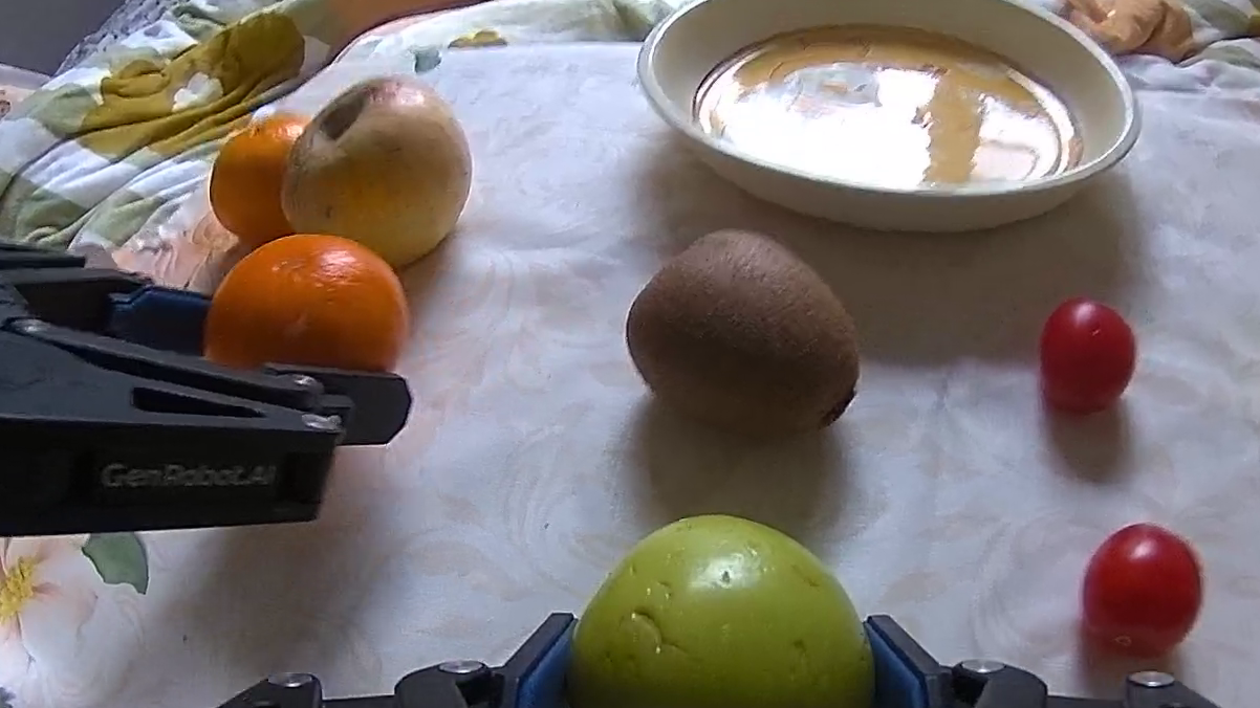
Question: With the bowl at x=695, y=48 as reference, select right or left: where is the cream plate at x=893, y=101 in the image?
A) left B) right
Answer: B

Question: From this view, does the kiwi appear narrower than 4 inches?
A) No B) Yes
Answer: B

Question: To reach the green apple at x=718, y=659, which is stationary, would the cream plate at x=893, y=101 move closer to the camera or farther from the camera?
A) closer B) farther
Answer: A

